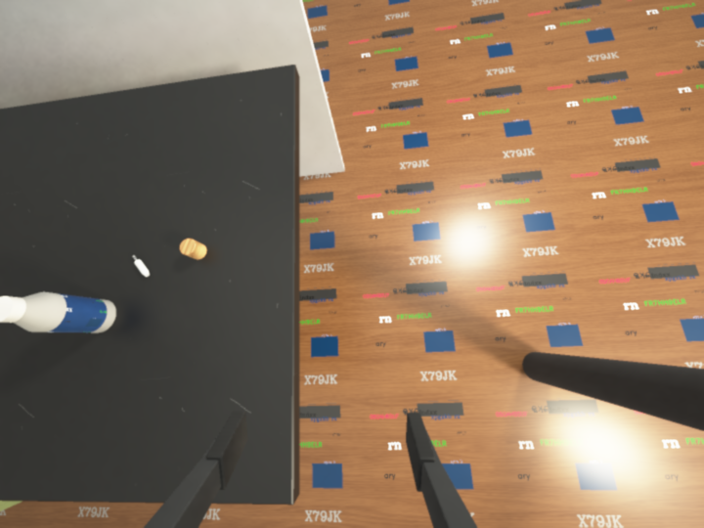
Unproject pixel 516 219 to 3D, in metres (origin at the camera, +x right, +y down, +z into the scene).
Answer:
(0.592, -0.160, 1.031)

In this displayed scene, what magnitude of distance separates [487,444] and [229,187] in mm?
998

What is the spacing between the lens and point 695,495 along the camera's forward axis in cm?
78.6

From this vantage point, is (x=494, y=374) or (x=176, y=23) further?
(x=494, y=374)

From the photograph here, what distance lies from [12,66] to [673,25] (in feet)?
7.18

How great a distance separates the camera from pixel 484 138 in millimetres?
1125

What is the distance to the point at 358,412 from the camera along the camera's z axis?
0.94 m

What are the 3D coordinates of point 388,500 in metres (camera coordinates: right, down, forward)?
(0.111, 0.715, 0.869)

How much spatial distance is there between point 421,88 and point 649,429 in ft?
4.61

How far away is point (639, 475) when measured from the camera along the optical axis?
811 mm

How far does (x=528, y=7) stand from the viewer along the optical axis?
125.3cm

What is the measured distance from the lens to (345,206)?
1124mm

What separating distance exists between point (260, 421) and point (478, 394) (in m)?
0.77

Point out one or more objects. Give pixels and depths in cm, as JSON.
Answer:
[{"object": "plug", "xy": [141, 267], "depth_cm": 45.7}, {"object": "bottle", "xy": [58, 313], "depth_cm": 37.3}, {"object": "cylinder", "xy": [193, 248], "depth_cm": 43.1}]

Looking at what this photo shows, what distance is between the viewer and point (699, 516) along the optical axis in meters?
0.78

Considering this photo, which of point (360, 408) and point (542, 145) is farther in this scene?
point (542, 145)

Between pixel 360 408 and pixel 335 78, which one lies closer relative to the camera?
pixel 360 408

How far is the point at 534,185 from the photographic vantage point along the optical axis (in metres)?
1.05
